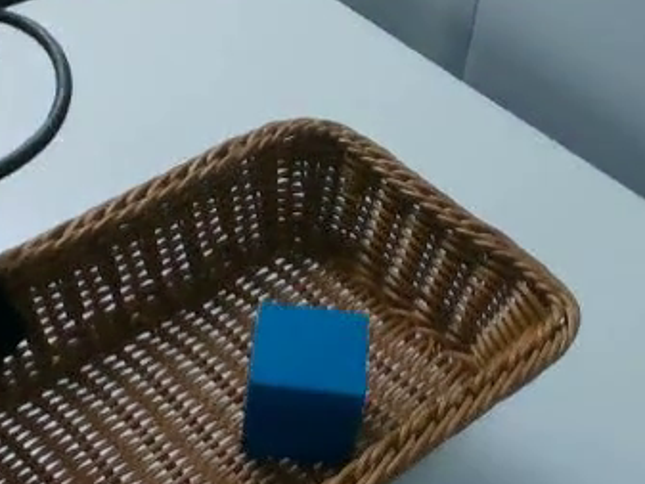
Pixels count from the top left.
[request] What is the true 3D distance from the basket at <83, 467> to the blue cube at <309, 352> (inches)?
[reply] approx. 4.9 in
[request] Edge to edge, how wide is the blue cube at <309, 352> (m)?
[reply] approx. 0.052 m
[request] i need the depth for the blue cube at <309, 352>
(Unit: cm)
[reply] approx. 53.5 cm
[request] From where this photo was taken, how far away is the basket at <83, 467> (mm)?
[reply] approx. 563 mm
